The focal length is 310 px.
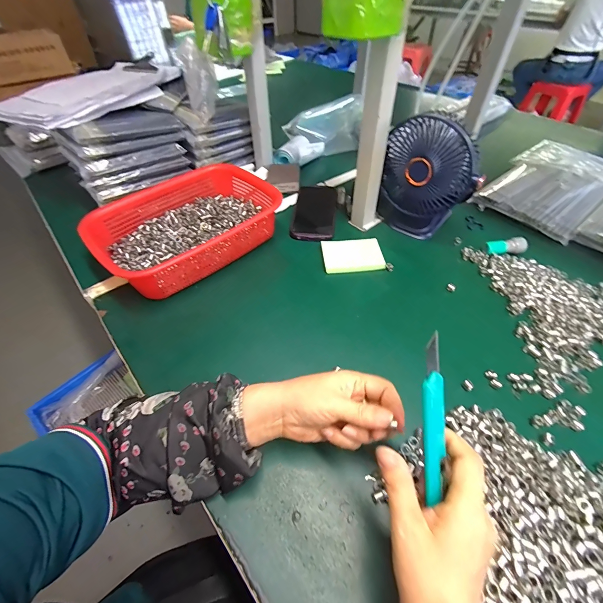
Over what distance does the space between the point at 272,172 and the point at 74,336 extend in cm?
174.8

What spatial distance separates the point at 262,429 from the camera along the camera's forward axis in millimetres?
286

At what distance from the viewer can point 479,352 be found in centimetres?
40.6

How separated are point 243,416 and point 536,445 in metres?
0.291

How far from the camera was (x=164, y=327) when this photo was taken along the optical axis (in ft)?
1.466

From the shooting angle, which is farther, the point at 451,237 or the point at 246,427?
the point at 451,237

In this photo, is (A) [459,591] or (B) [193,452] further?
(B) [193,452]

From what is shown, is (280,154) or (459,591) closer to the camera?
(459,591)

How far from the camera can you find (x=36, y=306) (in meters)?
1.715

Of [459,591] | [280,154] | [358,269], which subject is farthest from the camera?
[280,154]

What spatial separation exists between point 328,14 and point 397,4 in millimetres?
77

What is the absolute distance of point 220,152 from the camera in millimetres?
669

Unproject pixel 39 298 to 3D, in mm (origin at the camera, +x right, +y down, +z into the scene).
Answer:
(-1432, -19, 1709)

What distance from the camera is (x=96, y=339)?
1.893m

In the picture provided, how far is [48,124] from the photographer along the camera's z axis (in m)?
0.509

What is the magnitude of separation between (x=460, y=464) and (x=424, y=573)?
69 millimetres

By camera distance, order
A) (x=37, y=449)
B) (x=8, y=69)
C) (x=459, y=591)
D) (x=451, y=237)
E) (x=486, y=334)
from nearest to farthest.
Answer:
(x=459, y=591) < (x=37, y=449) < (x=486, y=334) < (x=451, y=237) < (x=8, y=69)

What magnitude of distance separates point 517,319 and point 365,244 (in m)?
0.246

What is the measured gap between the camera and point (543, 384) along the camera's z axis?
0.365 metres

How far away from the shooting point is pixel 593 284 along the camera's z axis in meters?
0.473

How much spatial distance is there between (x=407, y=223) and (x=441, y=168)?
103mm

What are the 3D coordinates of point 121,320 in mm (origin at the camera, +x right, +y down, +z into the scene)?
(-256, 27, 445)

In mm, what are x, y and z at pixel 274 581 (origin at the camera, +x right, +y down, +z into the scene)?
(-22, 229, 256)
